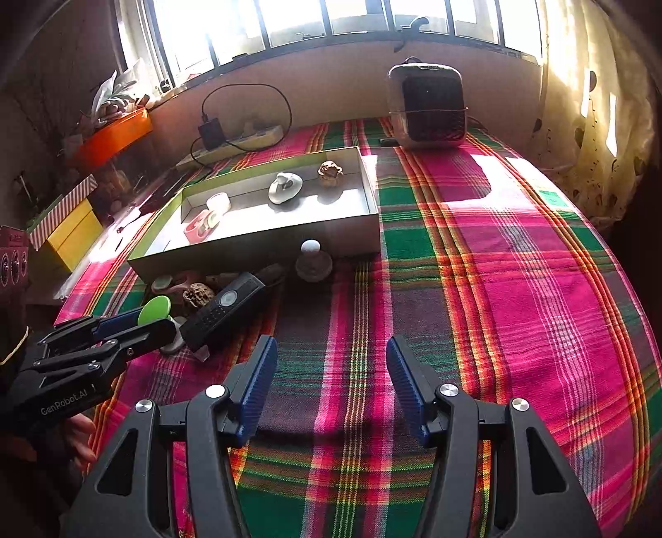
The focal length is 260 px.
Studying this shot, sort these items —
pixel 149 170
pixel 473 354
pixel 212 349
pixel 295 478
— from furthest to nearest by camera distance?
pixel 149 170 → pixel 212 349 → pixel 473 354 → pixel 295 478

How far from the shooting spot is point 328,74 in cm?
43.2

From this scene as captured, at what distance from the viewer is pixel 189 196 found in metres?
0.303

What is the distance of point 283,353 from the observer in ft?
0.491

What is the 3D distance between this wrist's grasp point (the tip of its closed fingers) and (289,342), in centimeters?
3.7

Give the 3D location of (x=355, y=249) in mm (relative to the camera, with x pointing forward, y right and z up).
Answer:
(189, 19, 21)

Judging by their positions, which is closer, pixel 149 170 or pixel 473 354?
pixel 473 354

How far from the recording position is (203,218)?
0.823 feet

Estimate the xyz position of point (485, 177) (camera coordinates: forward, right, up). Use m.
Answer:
(0.254, 0.193, 0.123)

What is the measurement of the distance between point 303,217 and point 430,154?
0.219 metres

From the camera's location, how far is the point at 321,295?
0.175 m

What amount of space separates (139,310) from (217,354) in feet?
0.256

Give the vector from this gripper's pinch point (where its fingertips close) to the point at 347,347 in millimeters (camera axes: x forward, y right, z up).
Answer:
(16, 10, -5)

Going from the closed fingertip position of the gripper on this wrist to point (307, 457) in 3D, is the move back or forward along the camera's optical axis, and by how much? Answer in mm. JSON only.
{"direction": "back", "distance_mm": 24}

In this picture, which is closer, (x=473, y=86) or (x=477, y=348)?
(x=477, y=348)

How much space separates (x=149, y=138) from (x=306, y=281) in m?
0.692

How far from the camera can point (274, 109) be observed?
499 mm

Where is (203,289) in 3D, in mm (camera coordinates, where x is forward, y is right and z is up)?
(171, -93, -9)

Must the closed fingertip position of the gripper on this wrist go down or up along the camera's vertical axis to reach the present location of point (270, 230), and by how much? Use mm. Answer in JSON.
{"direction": "up", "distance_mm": 70}

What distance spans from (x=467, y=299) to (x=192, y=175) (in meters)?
0.535

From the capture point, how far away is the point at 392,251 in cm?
19.1

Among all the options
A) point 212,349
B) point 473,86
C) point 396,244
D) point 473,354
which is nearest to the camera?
point 473,354

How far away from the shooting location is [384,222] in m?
0.219

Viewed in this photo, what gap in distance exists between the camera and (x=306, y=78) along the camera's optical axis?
442 mm

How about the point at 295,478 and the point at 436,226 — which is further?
the point at 436,226

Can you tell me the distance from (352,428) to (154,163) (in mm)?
777

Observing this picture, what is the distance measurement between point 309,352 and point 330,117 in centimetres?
55.9
